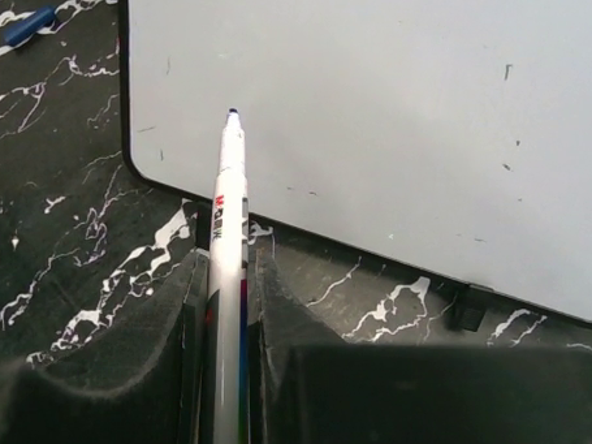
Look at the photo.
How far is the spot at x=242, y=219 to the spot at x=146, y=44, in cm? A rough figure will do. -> approx. 18 cm
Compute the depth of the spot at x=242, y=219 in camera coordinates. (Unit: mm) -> approx. 152 mm
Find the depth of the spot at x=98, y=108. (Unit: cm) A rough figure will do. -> approx. 39 cm
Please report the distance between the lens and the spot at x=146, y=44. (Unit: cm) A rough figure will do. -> approx. 29 cm
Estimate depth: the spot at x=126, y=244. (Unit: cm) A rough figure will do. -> approx. 36 cm
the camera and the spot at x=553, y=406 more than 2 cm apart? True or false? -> true
